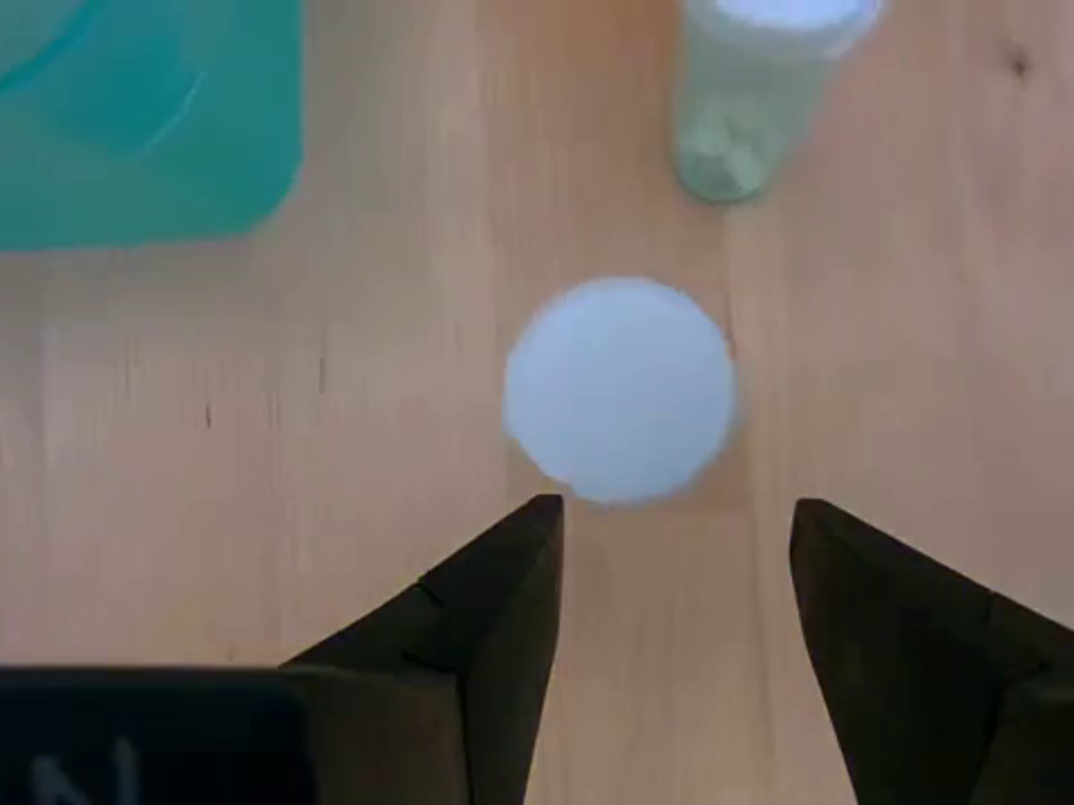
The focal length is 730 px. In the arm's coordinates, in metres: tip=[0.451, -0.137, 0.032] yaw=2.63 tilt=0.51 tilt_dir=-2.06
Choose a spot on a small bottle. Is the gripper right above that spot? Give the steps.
Small bottle: at (766, 45)
Spot straight below the gripper: (669, 534)
Gap right in the image ≈ 0.010 m
Gap up in the image ≈ 0.062 m
Image right, in the arm's axes = (cos(yaw), sin(yaw)) = (cos(2.63), sin(2.63)) = (-0.872, 0.490)
Image up, in the arm's axes = (-sin(yaw), cos(yaw)) = (-0.490, -0.872)
Move = gap right · image right + gap up · image up = 0.010 · (-0.872, 0.490) + 0.062 · (-0.490, -0.872) = (-0.039, -0.049) m
Goal = tip + move = (0.451, -0.137) + (-0.039, -0.049) = (0.412, -0.186) m
Length of the move = √((-0.039)² + (-0.049)²) = 0.063 m
Lined up (within 0.02 m)? 0.063 ≥ 0.02, so no
